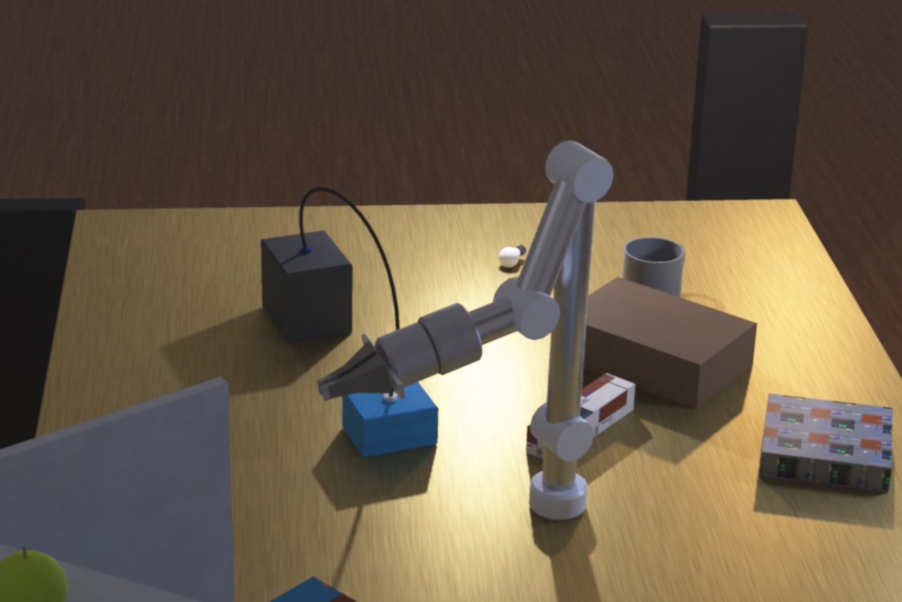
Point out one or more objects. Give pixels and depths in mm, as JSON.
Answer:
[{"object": "box", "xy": [827, 443], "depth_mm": 2558}]

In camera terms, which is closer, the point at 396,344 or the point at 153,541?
the point at 153,541

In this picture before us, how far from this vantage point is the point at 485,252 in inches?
122.81

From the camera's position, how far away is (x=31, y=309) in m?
3.708

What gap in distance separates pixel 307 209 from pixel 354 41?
3260 mm

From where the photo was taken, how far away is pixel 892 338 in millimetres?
4700

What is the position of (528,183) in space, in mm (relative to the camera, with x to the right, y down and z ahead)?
(211, -317, 5453)

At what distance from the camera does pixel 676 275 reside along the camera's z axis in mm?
2920

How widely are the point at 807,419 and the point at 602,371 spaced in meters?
0.306

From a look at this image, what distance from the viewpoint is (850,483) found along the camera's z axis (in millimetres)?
2529

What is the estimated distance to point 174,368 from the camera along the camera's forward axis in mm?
2765

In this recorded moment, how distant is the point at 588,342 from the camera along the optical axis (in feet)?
9.092

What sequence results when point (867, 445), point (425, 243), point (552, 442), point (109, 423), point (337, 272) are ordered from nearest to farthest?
point (109, 423) < point (552, 442) < point (867, 445) < point (337, 272) < point (425, 243)

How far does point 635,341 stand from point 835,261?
8.043ft

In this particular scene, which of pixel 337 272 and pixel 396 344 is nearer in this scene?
pixel 396 344

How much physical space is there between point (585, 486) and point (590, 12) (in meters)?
4.454

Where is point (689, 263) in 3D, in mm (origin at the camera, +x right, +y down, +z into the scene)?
(367, -58, 3101)

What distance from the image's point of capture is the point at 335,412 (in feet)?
8.754
